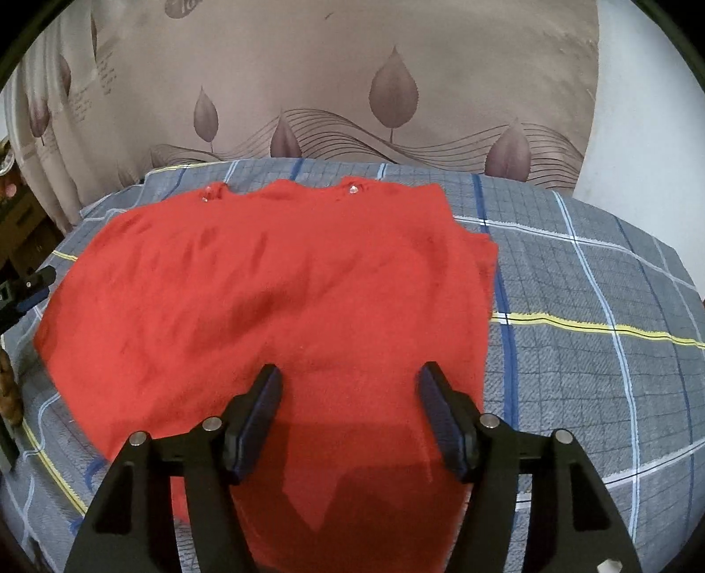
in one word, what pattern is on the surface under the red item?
plaid

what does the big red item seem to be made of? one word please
fabric

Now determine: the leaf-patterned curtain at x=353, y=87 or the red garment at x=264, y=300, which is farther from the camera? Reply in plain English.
It would be the leaf-patterned curtain.

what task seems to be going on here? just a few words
handling or folding a garment

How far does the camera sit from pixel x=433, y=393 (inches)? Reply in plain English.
3.7 inches.

